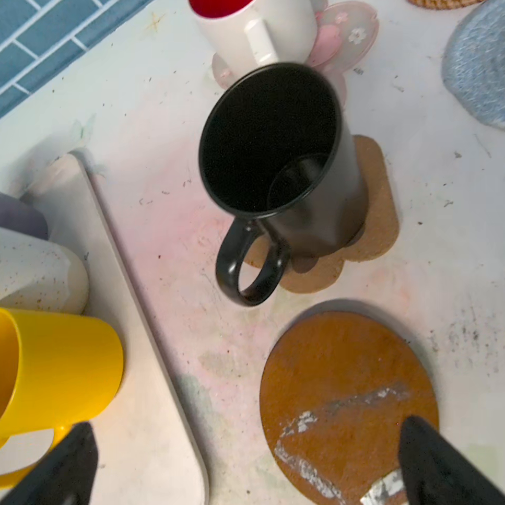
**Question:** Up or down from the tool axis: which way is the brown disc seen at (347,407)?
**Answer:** down

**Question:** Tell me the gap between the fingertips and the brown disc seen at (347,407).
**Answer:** 14.9 centimetres

